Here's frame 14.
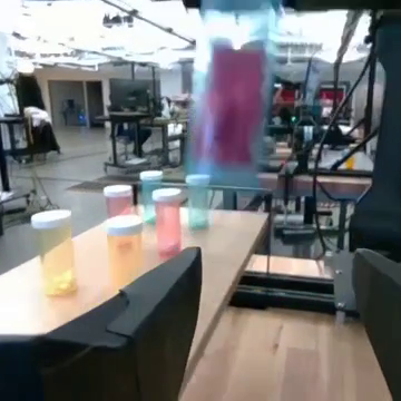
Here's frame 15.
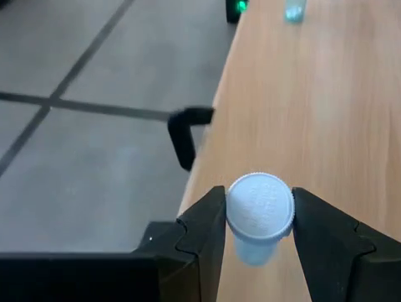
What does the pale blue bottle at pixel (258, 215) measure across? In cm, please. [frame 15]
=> 2.2 cm.
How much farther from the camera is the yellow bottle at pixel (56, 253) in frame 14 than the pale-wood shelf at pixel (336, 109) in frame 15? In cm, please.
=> 4.6 cm.
